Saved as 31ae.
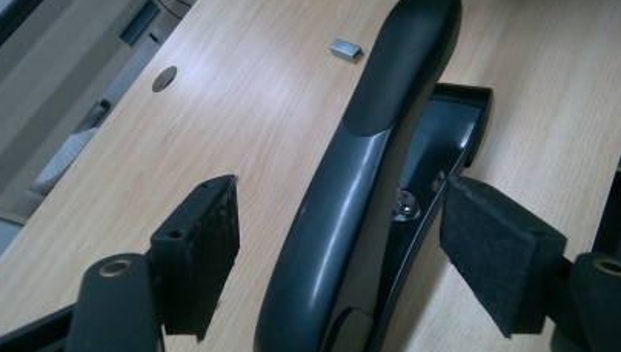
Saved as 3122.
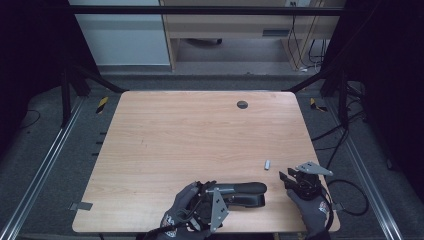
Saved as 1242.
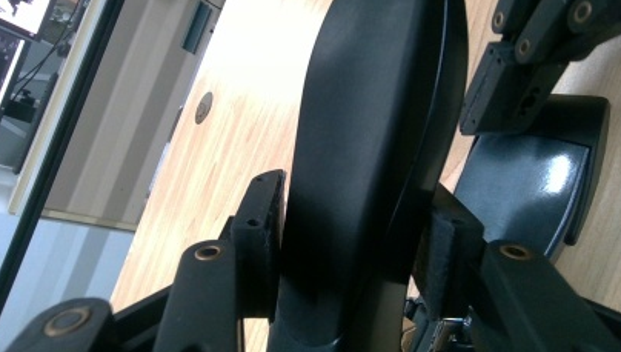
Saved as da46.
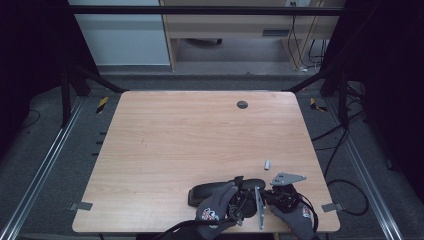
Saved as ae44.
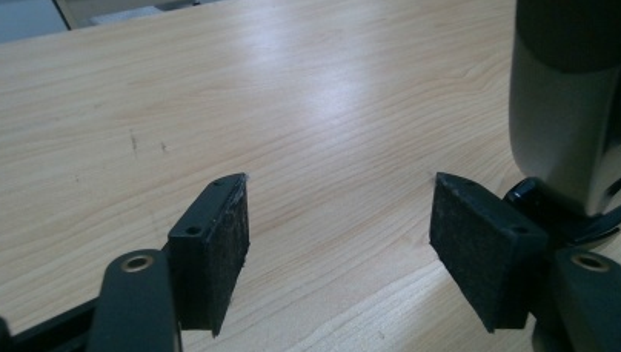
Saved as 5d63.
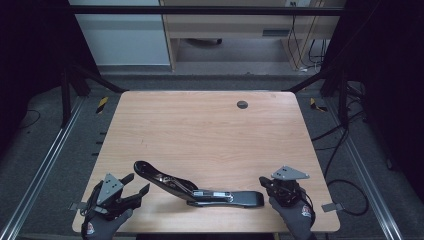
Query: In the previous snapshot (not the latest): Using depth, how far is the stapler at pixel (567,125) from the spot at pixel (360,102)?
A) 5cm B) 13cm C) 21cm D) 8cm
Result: C
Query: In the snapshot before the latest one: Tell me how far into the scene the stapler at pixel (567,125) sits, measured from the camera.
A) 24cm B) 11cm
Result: B
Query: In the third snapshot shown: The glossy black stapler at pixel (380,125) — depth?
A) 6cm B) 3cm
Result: A
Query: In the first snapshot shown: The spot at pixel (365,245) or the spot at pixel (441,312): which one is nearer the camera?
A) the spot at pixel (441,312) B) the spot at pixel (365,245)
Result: B
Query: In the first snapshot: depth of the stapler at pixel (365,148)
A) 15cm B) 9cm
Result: A
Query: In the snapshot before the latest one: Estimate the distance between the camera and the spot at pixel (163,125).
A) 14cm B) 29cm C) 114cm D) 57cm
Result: B
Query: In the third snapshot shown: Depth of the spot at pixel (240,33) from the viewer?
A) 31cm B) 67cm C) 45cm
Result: C
